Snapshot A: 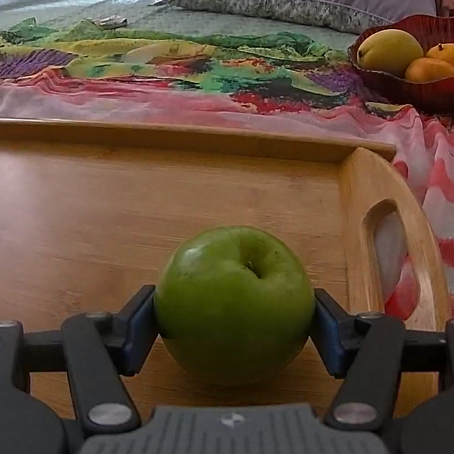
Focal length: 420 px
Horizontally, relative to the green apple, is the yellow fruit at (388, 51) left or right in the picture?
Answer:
Right
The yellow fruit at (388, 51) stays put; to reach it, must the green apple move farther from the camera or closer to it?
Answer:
Farther
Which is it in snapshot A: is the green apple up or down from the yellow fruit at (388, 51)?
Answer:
Down
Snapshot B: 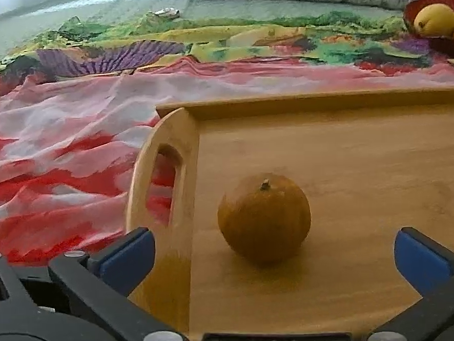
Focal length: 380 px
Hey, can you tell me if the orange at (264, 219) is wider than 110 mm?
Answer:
No
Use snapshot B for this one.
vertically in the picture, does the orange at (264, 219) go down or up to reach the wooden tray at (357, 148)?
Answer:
Up
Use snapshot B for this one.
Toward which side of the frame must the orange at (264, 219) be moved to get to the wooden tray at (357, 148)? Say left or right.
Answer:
Right
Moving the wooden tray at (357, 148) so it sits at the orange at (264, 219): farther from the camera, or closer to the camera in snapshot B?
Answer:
Closer
